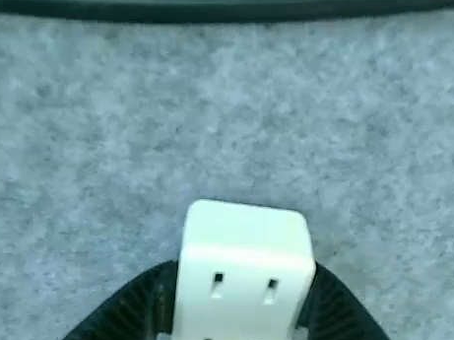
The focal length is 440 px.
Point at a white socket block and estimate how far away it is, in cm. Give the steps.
Location: (246, 271)
Opposite edges: (177, 288), (302, 302)
Apparent size = √((302 - 177)² + (302 - 288)²) = 126 px
Physical size ≈ 3.3 cm
Depth = focal length × physical size / apparent size = 440 × 3.3 / 126 = 11.5 cm
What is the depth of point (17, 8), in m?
0.106
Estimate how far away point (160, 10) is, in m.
0.106
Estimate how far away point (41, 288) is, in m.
0.151
